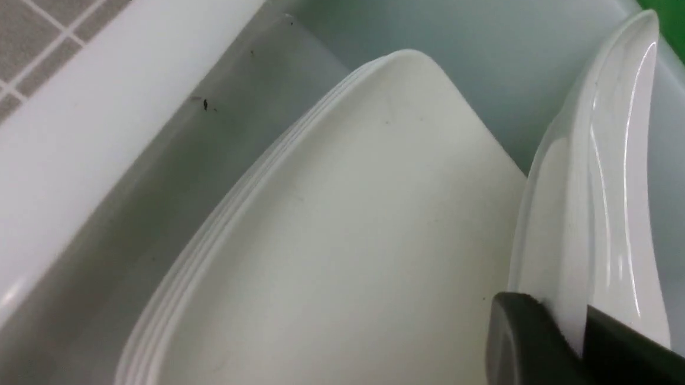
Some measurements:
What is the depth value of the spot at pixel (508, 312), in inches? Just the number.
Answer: 4.2
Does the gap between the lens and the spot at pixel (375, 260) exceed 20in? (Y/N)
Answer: N
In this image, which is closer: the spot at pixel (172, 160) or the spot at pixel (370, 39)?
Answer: spot at pixel (172, 160)
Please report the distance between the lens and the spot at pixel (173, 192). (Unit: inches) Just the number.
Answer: 9.6
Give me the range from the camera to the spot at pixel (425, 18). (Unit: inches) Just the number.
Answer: 11.6
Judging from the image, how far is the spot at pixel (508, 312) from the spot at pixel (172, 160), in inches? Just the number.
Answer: 7.2
